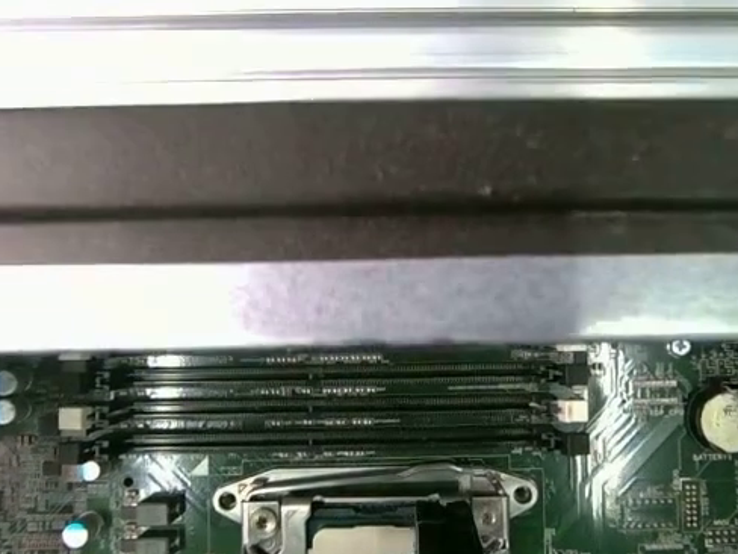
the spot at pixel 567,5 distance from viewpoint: 0.209 metres
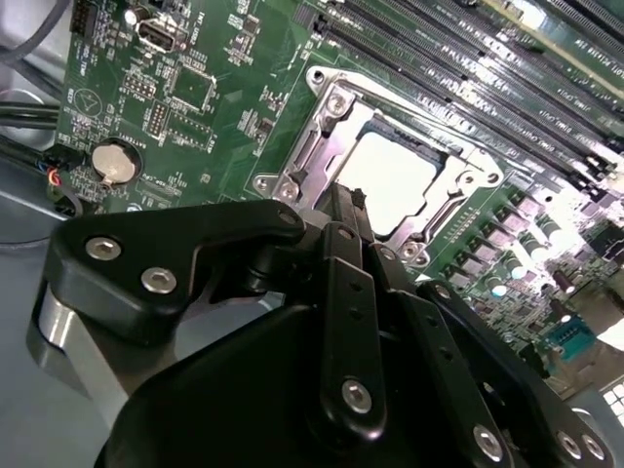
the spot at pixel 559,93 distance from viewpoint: 0.157 metres
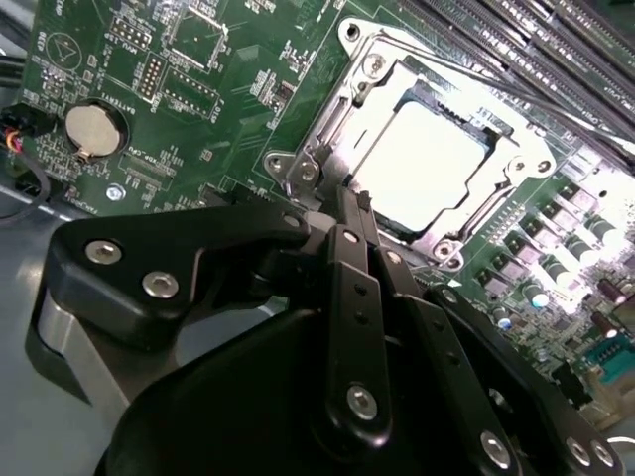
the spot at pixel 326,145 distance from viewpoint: 0.150 metres
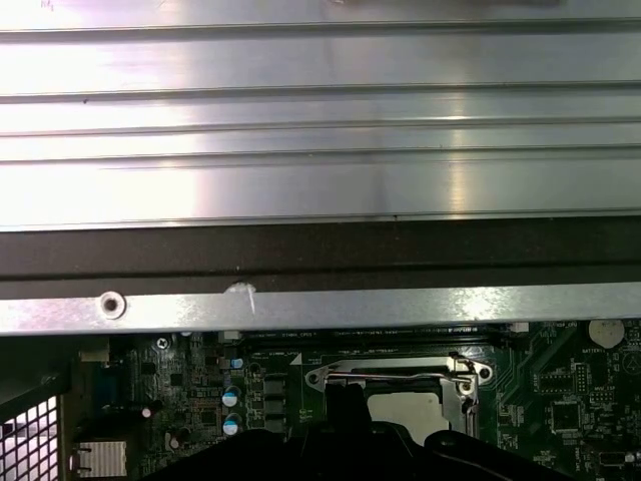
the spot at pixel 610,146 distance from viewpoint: 0.243 metres
